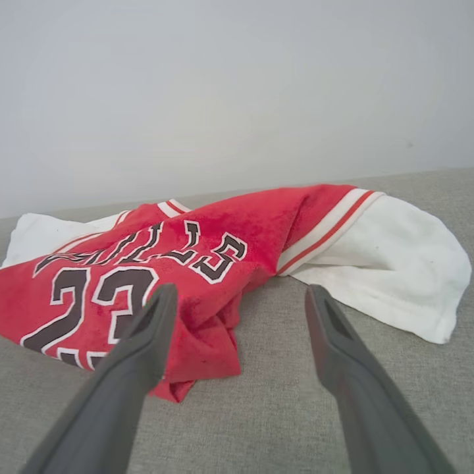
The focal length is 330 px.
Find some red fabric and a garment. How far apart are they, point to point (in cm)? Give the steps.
Red fabric: pixel (42, 307), depth ≈ 21.6 cm
Garment: pixel (340, 236), depth ≈ 21.6 cm
Offset across the image ≈ 20.4 cm
Depth offset = 21.6 - 21.6 = 0.0 cm
Straight-line distance = sqrt(offset across the image^2 + depth offset^2) = sqrt(20.4^2 + 0.0^2) = 20.4 cm
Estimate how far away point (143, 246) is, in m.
0.254
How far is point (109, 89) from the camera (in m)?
0.511
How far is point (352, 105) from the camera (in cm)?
46.3
